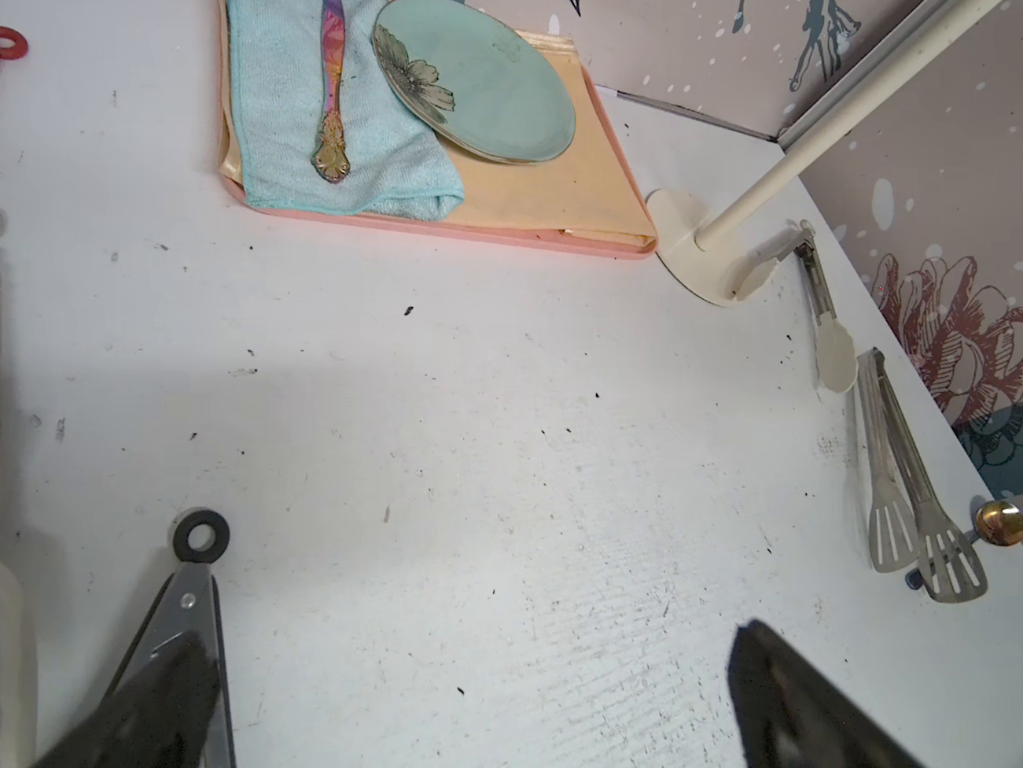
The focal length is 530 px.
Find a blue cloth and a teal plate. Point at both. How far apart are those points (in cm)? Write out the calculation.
Blue cloth: at (401, 179), depth ≈ 35.9 cm
Teal plate: at (464, 72), depth ≈ 49.5 cm
Difference across the image ≈ 14.2 cm
Depth difference = 49.5 − 35.9 = 13.6 cm
Straight-line distance = √(difference across the image² + depth difference²) = √(14.2² + 13.6²) = 19.7 cm
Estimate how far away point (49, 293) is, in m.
0.27
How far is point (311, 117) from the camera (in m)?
0.39
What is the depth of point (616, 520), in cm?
35.0
